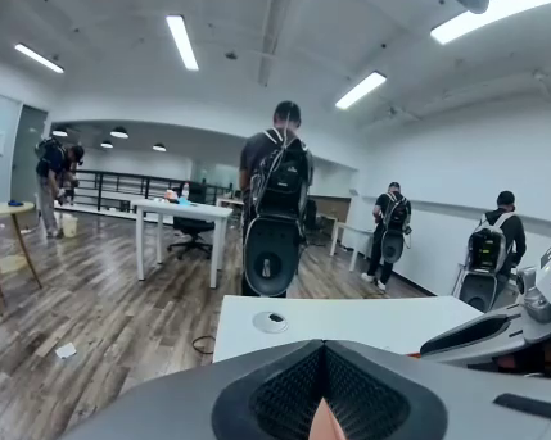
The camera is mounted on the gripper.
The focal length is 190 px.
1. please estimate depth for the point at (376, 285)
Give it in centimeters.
249.1 centimeters
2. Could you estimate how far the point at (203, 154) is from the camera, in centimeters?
457.7 centimeters
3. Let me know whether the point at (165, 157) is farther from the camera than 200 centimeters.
yes
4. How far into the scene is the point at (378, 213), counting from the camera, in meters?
2.520 meters
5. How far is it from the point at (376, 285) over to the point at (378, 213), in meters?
1.084 meters
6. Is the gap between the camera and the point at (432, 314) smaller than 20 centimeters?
no
